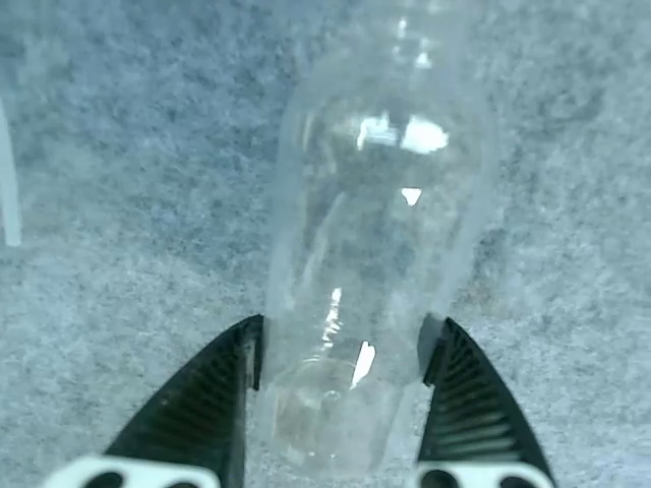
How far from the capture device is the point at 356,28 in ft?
0.355

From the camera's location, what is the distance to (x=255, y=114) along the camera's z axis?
0.116 m

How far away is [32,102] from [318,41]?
73 millimetres

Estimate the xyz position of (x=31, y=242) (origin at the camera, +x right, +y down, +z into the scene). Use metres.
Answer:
(-0.086, -0.001, 0.129)

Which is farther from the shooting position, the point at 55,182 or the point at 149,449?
the point at 55,182

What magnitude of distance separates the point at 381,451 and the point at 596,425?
2.90 inches

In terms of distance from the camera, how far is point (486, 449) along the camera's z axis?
83 millimetres

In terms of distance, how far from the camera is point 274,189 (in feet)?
0.397

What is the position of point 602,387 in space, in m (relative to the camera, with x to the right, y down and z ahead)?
(0.087, 0.047, 0.150)

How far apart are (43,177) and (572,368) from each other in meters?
0.165

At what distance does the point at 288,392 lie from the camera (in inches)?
5.44

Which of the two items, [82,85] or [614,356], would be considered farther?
[614,356]

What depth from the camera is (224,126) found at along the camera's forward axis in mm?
117

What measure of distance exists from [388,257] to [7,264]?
109 mm

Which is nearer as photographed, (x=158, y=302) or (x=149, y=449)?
(x=149, y=449)

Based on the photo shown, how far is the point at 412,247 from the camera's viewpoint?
4.81 inches

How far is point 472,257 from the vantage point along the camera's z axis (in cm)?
13.1

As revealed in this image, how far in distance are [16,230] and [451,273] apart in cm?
12.2

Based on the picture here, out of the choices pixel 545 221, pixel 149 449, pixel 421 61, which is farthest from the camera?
pixel 545 221

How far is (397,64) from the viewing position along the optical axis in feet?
0.346

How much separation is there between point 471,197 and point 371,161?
29 mm

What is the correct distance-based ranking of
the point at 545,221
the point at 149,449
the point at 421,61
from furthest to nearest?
1. the point at 545,221
2. the point at 421,61
3. the point at 149,449

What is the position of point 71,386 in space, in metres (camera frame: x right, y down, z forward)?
(-0.086, 0.046, 0.149)
